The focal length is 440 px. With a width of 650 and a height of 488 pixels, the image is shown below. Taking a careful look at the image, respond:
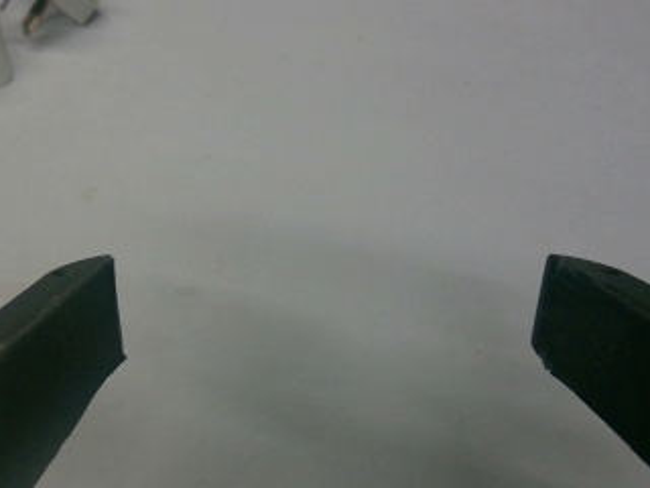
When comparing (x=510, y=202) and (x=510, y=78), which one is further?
(x=510, y=78)

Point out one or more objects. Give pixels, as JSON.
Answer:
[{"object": "plug", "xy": [80, 7]}]

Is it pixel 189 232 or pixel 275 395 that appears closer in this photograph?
pixel 275 395

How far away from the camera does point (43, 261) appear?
0.141 metres

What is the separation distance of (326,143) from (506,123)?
70mm

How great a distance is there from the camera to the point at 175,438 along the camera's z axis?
0.114 m

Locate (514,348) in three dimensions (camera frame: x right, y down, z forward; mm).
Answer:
(53, 30, 130)

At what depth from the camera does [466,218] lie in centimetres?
15.3

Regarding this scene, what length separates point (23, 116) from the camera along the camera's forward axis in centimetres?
17.8

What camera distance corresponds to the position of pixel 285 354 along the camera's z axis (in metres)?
0.126

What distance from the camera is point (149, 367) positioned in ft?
0.404

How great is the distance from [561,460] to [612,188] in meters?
0.095

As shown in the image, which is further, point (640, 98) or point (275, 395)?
point (640, 98)

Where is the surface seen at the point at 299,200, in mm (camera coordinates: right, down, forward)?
(-9, -15, 156)

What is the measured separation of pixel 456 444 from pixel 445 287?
0.044 metres

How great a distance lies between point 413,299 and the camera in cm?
13.7

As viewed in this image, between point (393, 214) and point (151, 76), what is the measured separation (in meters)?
0.126

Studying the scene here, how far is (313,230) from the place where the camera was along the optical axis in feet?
0.489
